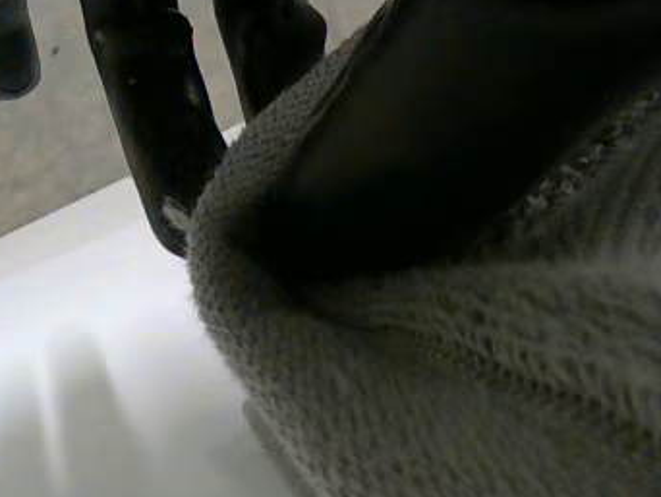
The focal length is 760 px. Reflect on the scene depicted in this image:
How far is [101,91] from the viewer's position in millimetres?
533

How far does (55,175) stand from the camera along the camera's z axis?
532 mm

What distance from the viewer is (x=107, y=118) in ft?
1.770

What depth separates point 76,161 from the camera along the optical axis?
536mm

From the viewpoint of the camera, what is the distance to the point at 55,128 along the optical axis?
52.6cm

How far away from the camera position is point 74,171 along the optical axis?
0.537m
